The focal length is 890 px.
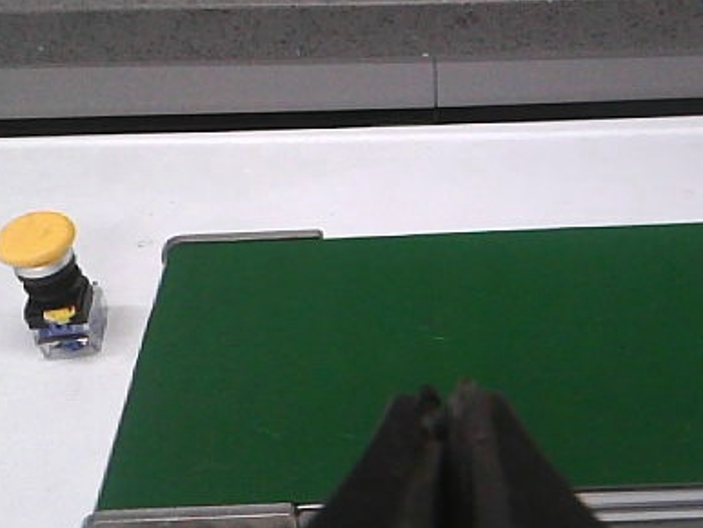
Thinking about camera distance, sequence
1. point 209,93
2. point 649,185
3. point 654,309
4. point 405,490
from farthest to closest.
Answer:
point 209,93
point 649,185
point 654,309
point 405,490

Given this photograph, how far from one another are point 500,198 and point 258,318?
21.5 centimetres

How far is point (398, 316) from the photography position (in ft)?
1.33

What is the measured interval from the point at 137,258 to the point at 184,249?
11.2 cm

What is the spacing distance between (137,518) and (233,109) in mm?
358

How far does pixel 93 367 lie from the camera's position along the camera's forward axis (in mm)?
497

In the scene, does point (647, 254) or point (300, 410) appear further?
point (647, 254)

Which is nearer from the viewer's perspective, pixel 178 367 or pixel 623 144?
pixel 178 367

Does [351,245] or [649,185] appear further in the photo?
[649,185]

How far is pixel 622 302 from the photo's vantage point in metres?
0.40

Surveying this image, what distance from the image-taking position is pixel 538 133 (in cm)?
61.2

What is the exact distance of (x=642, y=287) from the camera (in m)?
0.40

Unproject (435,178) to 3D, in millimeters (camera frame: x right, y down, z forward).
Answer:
(55, -57, 585)

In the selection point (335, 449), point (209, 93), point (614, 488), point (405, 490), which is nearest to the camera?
point (405, 490)

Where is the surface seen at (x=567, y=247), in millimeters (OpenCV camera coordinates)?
(106, -8, 429)

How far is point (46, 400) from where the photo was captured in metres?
0.48

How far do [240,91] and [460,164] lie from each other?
0.531 ft

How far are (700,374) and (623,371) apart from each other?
32 millimetres

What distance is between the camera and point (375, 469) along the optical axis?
3.77 inches

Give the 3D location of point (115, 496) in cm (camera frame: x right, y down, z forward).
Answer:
(-8.9, 8.8, 35.3)

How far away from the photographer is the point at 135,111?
0.65 meters

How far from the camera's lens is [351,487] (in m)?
0.09

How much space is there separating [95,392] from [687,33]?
422mm
